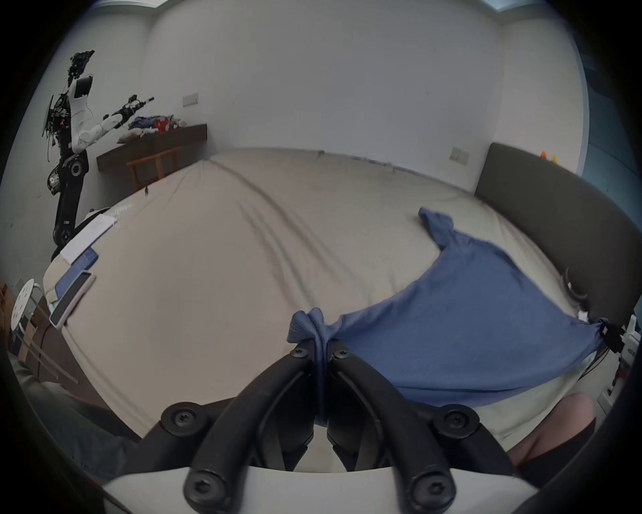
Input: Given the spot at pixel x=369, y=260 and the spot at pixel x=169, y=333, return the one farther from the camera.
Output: The spot at pixel x=369, y=260 is farther.
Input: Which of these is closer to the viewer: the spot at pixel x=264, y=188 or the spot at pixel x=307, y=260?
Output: Looks like the spot at pixel x=307, y=260.
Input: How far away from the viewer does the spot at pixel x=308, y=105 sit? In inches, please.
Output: 39.9 inches from the camera.
